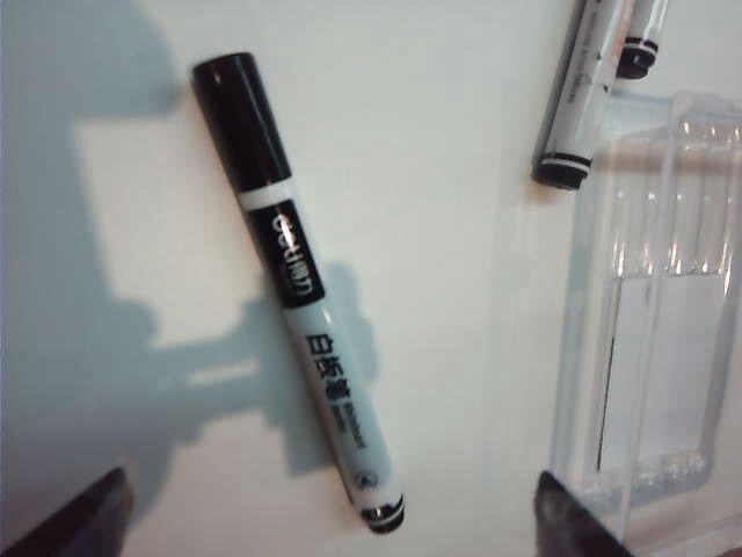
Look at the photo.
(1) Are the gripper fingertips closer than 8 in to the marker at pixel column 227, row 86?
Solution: yes
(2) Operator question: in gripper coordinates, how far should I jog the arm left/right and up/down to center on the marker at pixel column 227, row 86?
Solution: left 1.1 in, then up 2.3 in
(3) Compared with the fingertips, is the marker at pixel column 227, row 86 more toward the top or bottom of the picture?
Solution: top
